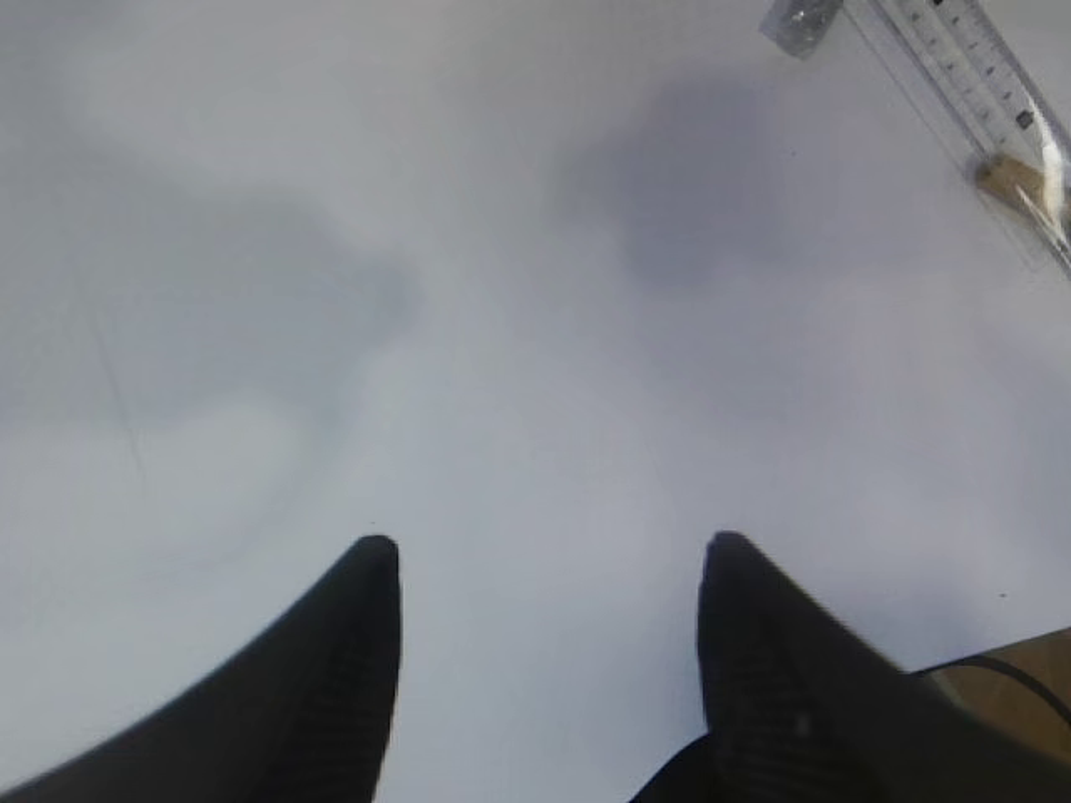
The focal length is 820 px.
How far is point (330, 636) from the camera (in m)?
0.088
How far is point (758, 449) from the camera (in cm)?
28.6
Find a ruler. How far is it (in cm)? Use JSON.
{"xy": [942, 51], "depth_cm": 28.3}
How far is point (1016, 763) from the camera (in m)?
0.066
